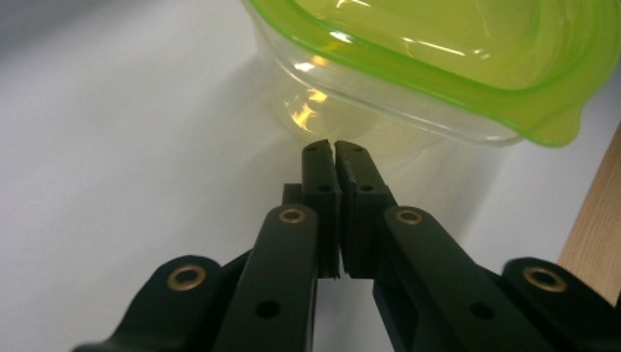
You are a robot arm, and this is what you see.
For the spot at (135, 321) and the spot at (147, 220), which is farther from the camera? Reply in plain English. That's the spot at (147, 220).
Now determine: the spot at (484, 223) or the spot at (399, 330), which is farther from the camera? Reply in plain English. The more distant is the spot at (484, 223).
Find the depth of the spot at (270, 144). Use metres. Round it. Reply in plain English. Looks like 0.12 m.
How far is the spot at (399, 330) located from the spot at (289, 115) (metres)? Round it. Reply in plain English. Approximately 0.08 m.
How far is the spot at (182, 109) from where the picture was taken (metres)? Round it. Reply in plain English. It's roughly 0.12 m from the lens.
